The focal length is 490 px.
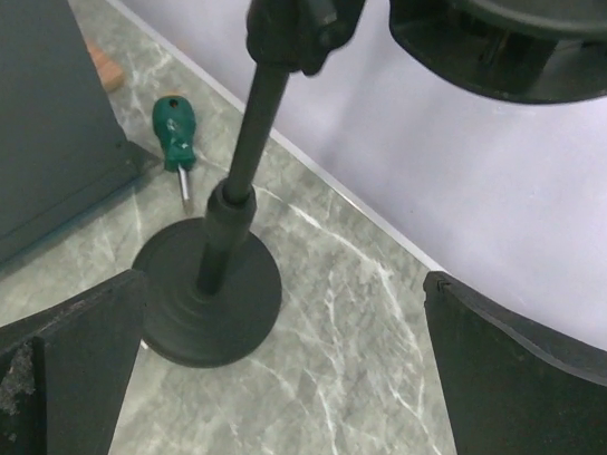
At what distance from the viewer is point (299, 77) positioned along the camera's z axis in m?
0.419

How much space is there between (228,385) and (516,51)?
0.925 ft

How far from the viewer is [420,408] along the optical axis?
363 millimetres

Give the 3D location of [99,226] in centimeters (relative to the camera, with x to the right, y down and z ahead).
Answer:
(-15.0, 0.0, 35.4)

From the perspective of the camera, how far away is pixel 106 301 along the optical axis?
121 mm

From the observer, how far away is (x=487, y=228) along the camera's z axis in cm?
40.3

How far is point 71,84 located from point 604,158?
332 millimetres

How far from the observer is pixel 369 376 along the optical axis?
0.363m

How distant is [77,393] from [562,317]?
0.420m

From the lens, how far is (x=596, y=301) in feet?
1.267

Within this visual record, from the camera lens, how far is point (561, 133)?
309 millimetres

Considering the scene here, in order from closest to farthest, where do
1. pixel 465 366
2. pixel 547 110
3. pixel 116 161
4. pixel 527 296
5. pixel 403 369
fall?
pixel 465 366
pixel 547 110
pixel 116 161
pixel 403 369
pixel 527 296

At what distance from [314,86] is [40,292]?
26.4 centimetres

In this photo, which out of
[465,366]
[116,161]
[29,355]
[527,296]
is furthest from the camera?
[527,296]

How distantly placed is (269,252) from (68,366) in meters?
0.264

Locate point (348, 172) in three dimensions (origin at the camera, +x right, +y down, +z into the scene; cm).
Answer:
(4.2, -5.2, 45.2)

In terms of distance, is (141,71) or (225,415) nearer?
(225,415)

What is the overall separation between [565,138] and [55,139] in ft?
1.056

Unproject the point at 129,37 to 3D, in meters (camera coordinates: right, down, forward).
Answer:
(-0.157, -0.172, 0.432)

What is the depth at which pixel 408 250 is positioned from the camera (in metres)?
0.420

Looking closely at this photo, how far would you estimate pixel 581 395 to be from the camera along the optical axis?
0.211ft

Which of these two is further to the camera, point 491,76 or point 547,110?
point 547,110

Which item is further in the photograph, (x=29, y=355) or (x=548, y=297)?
(x=548, y=297)
